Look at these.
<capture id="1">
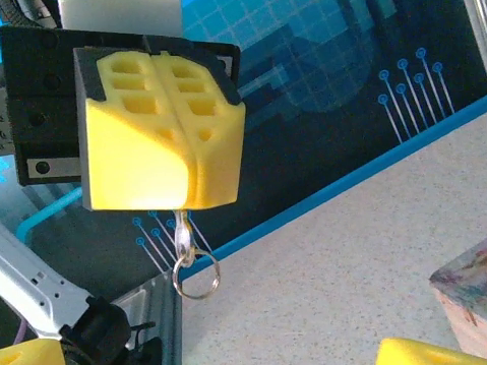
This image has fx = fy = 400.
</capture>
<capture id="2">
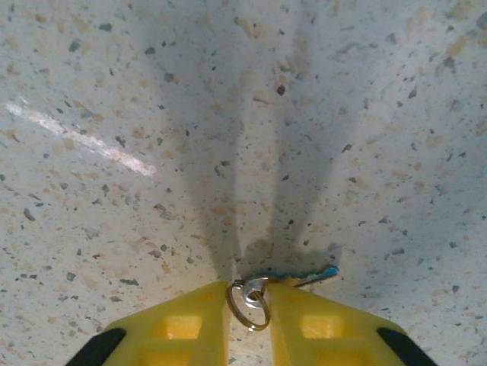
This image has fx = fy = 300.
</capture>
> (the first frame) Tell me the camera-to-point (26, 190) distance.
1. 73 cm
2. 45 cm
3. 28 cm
1. 73 cm
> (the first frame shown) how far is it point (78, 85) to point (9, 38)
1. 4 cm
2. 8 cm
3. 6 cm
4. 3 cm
1. 4 cm
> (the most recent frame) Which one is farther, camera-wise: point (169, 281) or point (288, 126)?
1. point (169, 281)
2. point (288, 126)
1. point (169, 281)
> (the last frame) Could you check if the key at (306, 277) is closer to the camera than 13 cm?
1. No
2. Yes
2. Yes
